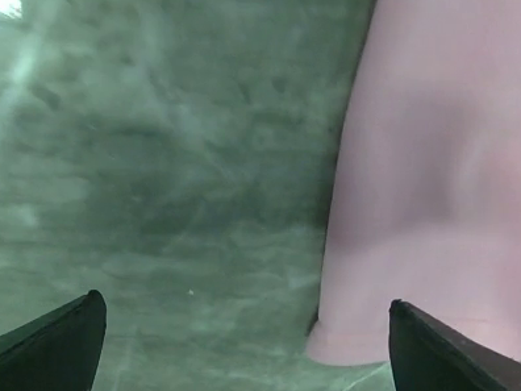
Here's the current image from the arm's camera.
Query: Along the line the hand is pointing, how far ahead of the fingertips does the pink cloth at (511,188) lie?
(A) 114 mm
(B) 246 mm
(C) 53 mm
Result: (C)
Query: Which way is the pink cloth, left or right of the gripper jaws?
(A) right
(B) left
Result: (A)
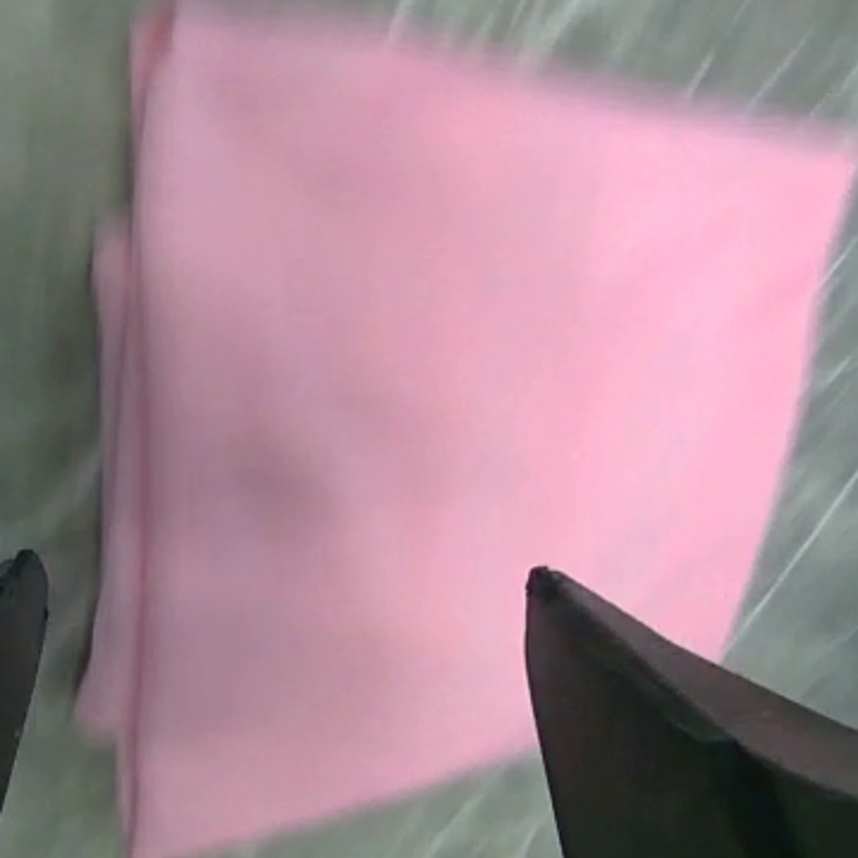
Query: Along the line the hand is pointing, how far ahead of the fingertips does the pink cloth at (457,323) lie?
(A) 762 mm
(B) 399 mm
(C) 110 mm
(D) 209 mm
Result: (C)
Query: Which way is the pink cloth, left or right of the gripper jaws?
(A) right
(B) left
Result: (A)
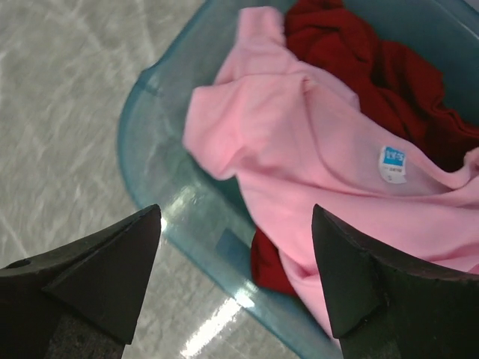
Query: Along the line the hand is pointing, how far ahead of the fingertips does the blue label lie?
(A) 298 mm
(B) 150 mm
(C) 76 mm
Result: (C)
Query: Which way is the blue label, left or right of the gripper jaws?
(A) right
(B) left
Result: (A)
